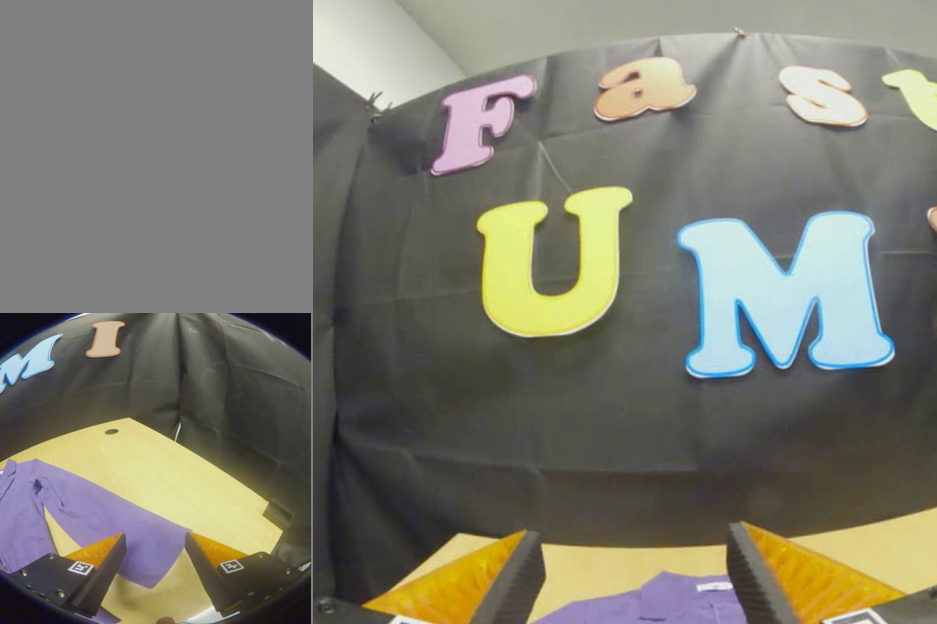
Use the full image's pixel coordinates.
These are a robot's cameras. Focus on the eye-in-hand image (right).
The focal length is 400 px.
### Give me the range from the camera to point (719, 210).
About 768 millimeters.

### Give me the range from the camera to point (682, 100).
About 864 millimeters.

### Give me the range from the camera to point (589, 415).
About 752 millimeters.

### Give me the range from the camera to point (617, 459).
About 720 millimeters.

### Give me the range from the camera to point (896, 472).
About 600 millimeters.

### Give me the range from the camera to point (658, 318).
About 759 millimeters.

